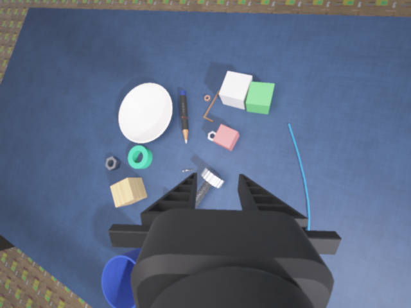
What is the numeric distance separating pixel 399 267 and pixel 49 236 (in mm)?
802

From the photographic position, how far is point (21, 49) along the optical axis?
2.177 feet

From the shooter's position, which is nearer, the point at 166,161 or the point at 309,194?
the point at 309,194

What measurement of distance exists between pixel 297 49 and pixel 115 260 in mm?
569

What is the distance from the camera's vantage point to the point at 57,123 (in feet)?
1.812

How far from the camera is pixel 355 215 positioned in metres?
0.301

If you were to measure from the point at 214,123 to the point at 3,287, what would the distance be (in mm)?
2526

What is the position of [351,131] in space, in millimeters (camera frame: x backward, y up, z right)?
(-319, 41, 273)

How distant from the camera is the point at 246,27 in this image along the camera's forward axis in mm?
406

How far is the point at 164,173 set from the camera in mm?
419

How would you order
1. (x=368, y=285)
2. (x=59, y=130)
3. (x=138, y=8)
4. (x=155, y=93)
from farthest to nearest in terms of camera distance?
(x=138, y=8) > (x=59, y=130) > (x=155, y=93) > (x=368, y=285)

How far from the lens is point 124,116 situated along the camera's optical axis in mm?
445

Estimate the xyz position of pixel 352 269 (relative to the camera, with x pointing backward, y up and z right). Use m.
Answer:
(-0.293, -0.199, 0.252)

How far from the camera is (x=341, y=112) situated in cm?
32.8

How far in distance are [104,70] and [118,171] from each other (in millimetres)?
318

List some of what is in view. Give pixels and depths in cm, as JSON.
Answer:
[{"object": "block", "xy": [226, 137], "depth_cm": 34.6}, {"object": "nut", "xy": [210, 135], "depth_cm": 39.0}, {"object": "hex key", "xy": [213, 102], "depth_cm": 40.2}, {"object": "bolt", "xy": [206, 185], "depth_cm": 35.2}, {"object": "cube", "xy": [235, 89], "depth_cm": 34.0}, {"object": "marker", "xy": [184, 113], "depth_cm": 40.7}]

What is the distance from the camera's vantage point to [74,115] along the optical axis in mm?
533

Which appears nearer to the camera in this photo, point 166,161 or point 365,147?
point 365,147
